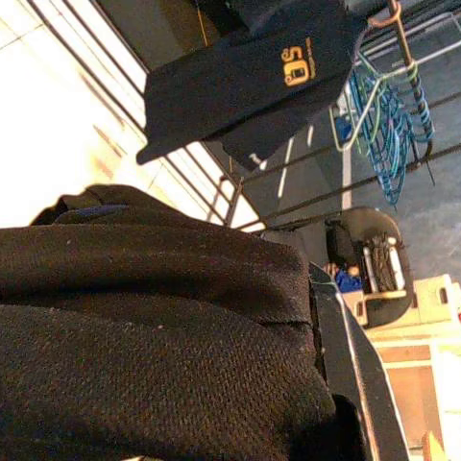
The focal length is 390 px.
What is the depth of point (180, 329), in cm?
6.7
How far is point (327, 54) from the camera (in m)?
0.900
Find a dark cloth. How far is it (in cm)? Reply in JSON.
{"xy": [123, 328], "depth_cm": 6.6}
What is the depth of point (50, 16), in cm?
101.2
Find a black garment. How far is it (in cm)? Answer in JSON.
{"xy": [243, 105], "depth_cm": 96.5}
